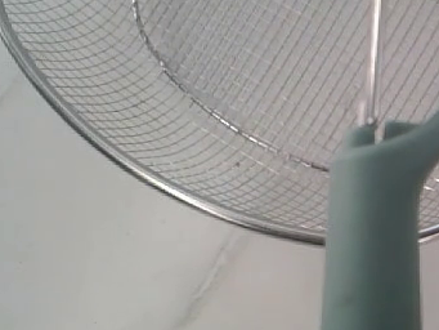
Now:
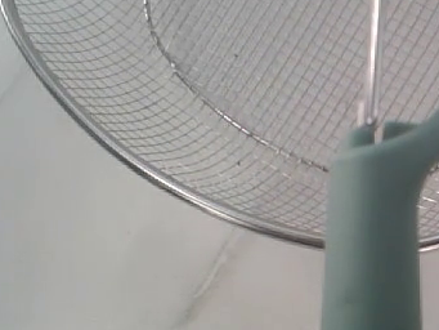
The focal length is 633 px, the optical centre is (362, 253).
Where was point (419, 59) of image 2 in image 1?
[409, 55]
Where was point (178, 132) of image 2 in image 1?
[166, 129]
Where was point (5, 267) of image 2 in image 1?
out of view
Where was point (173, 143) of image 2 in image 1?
[161, 141]
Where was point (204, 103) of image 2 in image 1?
[192, 101]
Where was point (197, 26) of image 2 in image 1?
[186, 25]
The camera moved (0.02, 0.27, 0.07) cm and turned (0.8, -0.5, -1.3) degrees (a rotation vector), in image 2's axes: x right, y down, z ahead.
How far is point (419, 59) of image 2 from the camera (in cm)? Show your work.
Same point in image 1: (409, 55)
Lens distortion: small
With the camera's turn undone = (409, 55) rotated by (-0.8, 0.5, 1.3) degrees = (419, 66)
Parallax in y = 66 - 59 = 7 px, too small to triangulate
Depth ~ 33.1 cm
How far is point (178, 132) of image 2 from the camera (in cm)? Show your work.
Same point in image 1: (166, 129)
Lens distortion: small
With the camera's turn undone = (166, 129) rotated by (-0.8, 0.5, 1.3) degrees = (175, 134)
Parallax in x = 175 - 178 = -3 px, too small to triangulate
Depth ~ 35.1 cm
